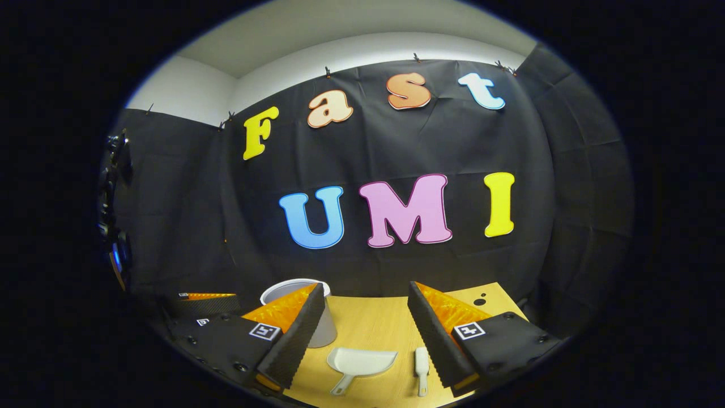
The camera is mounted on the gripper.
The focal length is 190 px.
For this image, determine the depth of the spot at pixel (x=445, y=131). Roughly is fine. around 0.60 m
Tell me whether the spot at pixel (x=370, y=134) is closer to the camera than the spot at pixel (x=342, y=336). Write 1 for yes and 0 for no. 0
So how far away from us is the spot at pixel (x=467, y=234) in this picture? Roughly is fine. around 0.64 m
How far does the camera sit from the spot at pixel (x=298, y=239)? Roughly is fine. around 0.81 m
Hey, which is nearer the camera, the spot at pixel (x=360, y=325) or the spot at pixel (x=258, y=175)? the spot at pixel (x=360, y=325)
